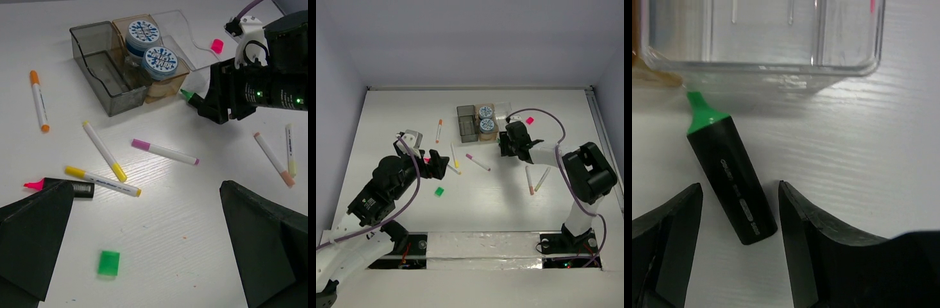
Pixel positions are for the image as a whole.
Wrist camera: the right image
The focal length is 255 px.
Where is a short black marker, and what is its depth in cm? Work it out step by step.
Pixel: (731, 186)
Edge pixels: (693, 91), (760, 240)
Size in pixels = √((760 − 693)² + (240 − 91)²) = 163 px
Physical size ≈ 9.3 cm
Distance from the camera = focal length × physical size ÷ size in pixels = 255 × 9.3 ÷ 163 = 14.5 cm
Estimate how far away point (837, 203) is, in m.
0.154
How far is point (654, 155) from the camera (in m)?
0.154
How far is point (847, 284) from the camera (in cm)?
5.3
